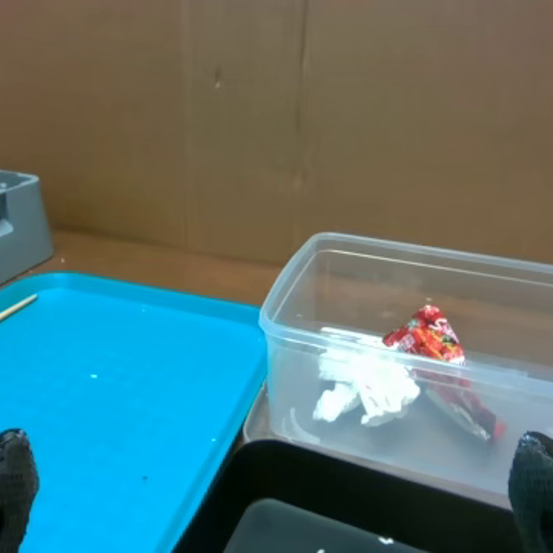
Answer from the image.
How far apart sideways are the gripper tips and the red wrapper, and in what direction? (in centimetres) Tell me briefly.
Maybe 12.9 cm to the right.

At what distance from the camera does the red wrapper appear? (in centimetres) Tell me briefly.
It's roughly 42.0 cm from the lens.

